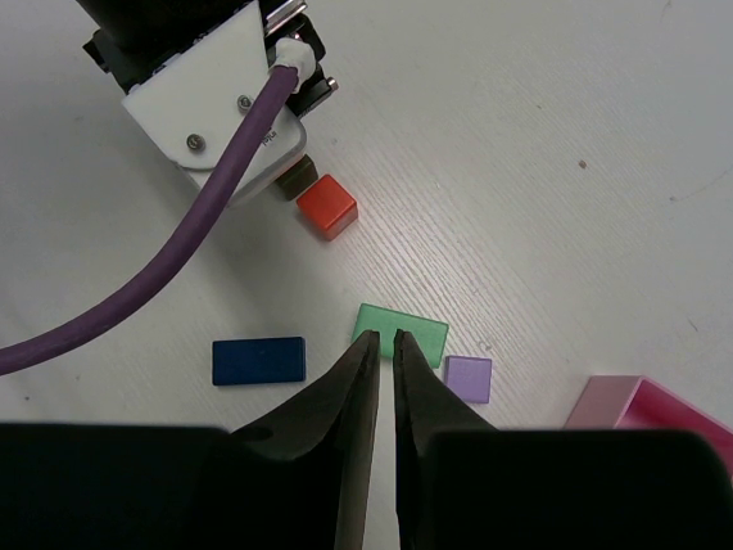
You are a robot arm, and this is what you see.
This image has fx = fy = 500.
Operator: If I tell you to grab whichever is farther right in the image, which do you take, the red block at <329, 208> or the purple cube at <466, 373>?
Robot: the purple cube
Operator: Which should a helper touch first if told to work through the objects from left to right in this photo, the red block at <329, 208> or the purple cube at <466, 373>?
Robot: the red block
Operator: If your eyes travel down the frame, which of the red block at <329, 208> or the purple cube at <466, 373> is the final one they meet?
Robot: the purple cube
